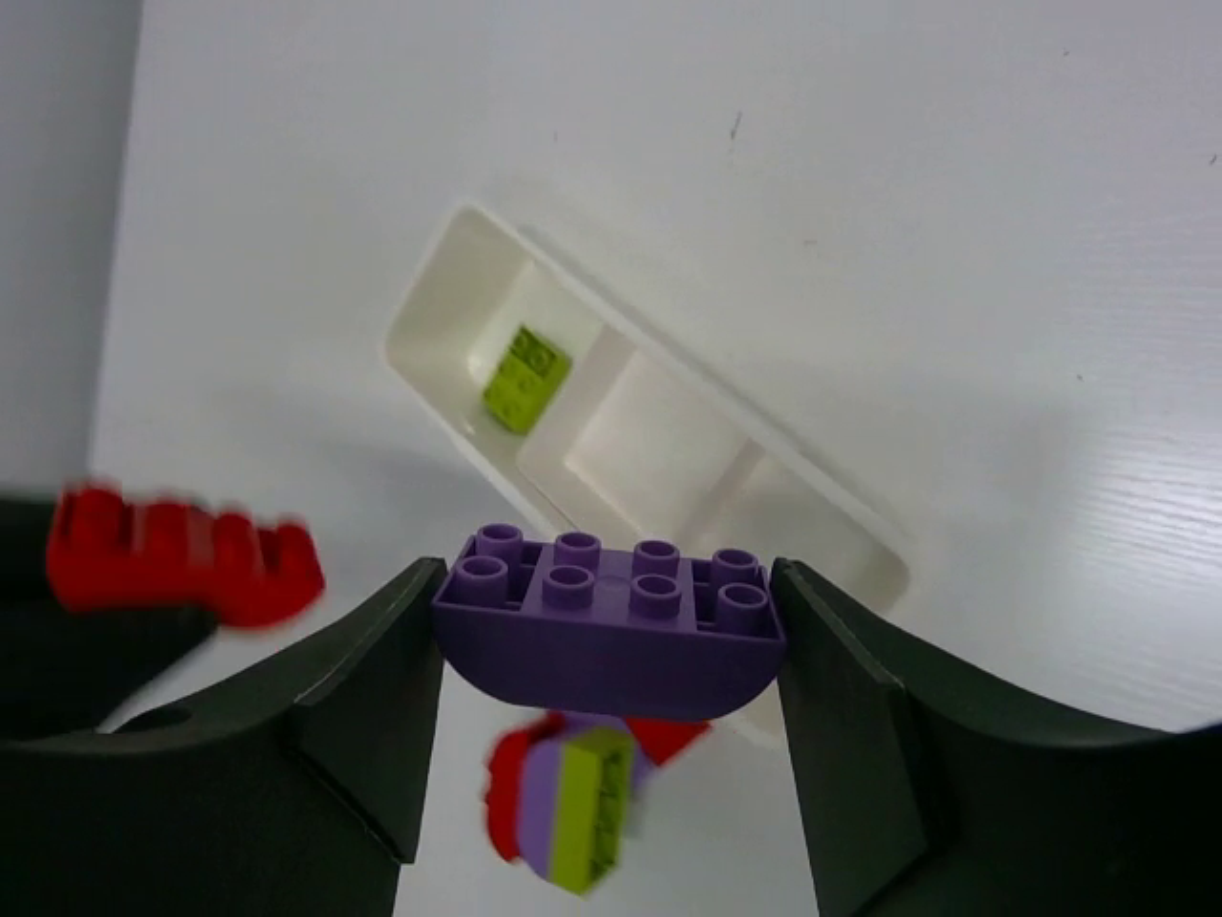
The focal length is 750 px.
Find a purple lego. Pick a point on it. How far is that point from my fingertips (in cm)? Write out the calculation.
Where the fingertips would meet: pixel (610, 577), depth ≈ 14.9 cm
Purple lego: pixel (579, 625), depth ≈ 13.0 cm
Ahead = object depth - fingertip depth = 13.0 - 14.9 = -1.9 cm
Right of the fingertips ≈ -0.5 cm
Down from the fingertips ≈ 0.6 cm
Distance = √(ahead² + right² + down²) = √((-1.9)² + (-0.5)² + 0.6²) = 2.1 cm
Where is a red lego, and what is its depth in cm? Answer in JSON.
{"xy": [117, 553], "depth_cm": 17.6}
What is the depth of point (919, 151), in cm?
31.9
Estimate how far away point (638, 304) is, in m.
0.38
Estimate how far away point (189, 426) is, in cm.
56.6
